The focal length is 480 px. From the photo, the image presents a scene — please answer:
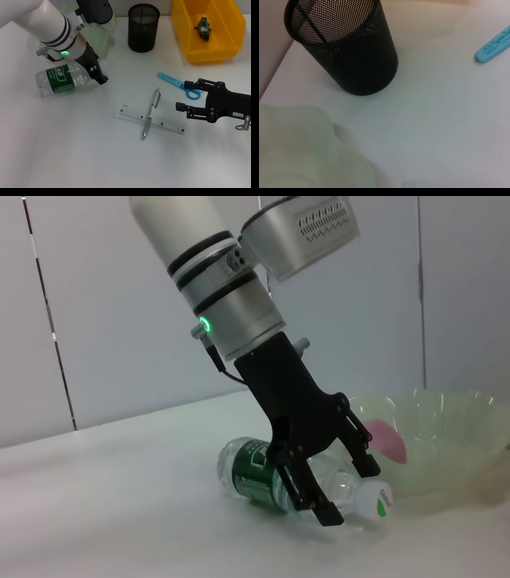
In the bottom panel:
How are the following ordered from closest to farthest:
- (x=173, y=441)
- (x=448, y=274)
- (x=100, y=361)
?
(x=448, y=274) < (x=173, y=441) < (x=100, y=361)

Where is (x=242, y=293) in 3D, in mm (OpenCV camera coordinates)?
(-13, -69, 353)

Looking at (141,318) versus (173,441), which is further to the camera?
(141,318)

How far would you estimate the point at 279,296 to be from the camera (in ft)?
3.04

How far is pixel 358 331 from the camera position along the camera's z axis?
0.73 meters

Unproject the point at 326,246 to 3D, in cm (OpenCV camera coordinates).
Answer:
(4.6, -9.8, 33.6)

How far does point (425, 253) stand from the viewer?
588mm

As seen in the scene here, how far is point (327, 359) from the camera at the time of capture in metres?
0.82

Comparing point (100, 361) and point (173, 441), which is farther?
point (100, 361)

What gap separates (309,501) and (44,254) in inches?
24.88

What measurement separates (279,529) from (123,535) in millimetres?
147

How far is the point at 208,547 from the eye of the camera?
0.42 m

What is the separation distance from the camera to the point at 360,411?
595 mm

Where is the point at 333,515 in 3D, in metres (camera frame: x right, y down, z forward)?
(0.056, 0.097, 0.368)

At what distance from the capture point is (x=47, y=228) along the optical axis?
0.77m

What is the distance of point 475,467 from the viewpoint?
45.3 centimetres

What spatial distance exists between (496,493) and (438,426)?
0.14 meters

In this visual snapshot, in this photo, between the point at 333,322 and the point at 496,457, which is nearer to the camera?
the point at 496,457

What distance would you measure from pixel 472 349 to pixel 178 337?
51.9cm

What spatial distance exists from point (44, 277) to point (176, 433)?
32.8 centimetres

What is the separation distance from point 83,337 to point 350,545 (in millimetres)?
603

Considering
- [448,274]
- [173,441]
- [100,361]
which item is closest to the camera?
[448,274]

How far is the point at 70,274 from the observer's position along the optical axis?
794 mm
